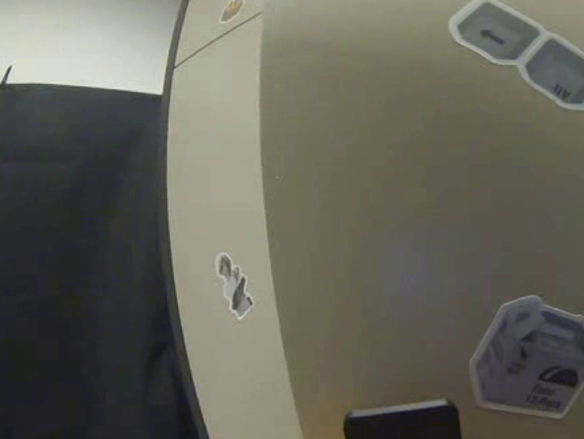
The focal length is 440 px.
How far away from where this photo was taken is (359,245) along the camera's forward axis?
5.49 inches

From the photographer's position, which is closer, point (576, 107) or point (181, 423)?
point (576, 107)

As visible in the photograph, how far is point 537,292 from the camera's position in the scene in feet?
0.376

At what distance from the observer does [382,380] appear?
0.430 ft

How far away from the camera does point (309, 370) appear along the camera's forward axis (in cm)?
14.2

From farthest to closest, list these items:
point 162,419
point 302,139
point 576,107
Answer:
point 162,419 → point 302,139 → point 576,107

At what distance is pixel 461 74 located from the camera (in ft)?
0.437

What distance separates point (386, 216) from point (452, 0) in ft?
0.318

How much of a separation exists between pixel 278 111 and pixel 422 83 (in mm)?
52

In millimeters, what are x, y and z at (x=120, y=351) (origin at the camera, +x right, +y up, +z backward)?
(-399, -297, -890)

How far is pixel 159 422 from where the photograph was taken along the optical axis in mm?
825

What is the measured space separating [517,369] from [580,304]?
3.1 cm

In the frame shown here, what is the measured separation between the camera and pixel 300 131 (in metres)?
0.154

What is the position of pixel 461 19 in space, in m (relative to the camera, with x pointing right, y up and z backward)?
(0.052, 0.085, -0.136)

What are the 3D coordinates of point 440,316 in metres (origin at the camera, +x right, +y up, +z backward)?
(0.045, -0.034, -0.126)

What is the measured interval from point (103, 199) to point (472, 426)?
3.659 feet

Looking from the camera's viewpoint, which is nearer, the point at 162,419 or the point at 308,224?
the point at 308,224

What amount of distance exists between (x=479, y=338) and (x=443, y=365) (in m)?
0.015

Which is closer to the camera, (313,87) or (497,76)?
(497,76)

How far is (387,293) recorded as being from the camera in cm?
13.4

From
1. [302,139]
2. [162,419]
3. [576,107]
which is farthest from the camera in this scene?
[162,419]

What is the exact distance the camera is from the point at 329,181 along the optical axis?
0.480 feet

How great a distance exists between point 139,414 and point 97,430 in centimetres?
13.4
